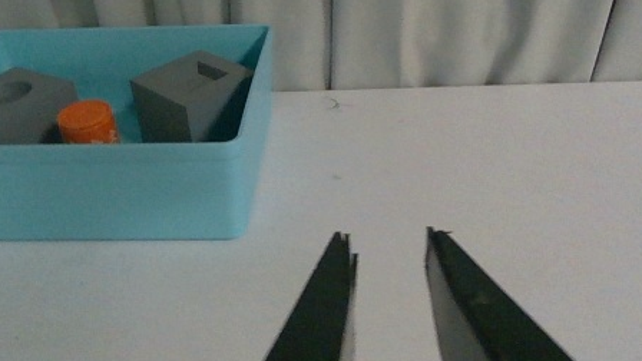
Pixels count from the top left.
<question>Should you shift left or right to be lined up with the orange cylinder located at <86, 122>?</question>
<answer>left</answer>
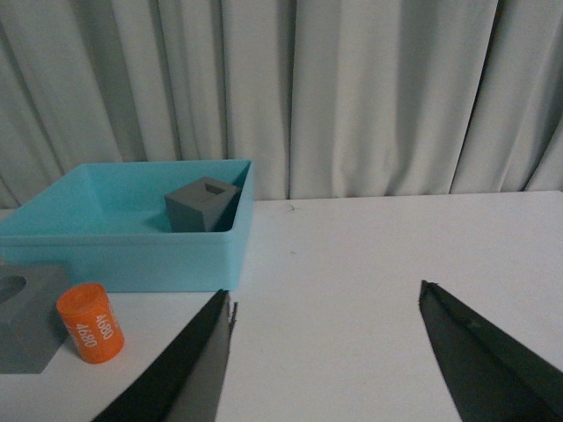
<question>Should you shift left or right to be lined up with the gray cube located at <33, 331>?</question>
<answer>left</answer>
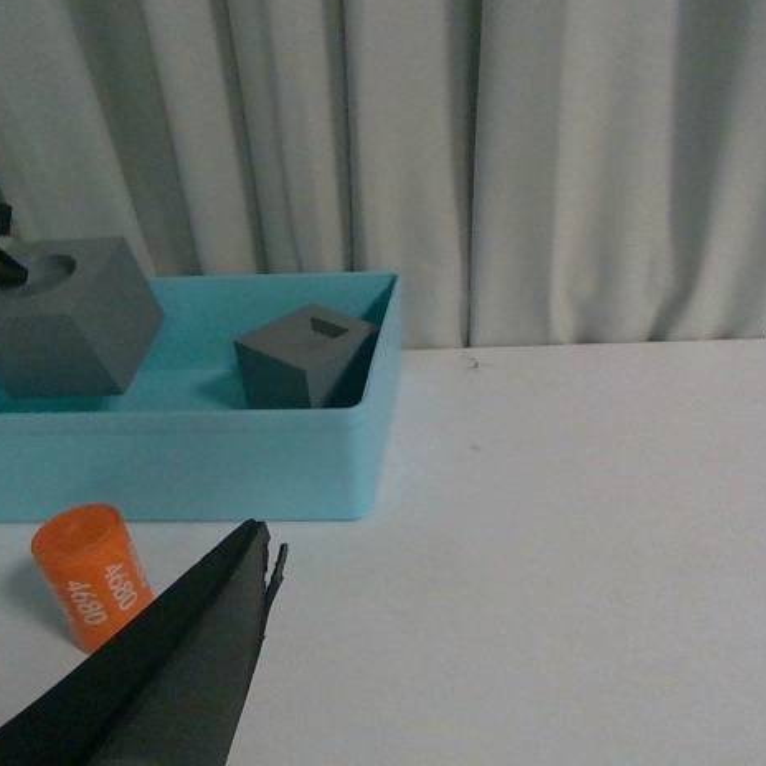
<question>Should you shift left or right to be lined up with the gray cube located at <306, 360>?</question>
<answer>left</answer>
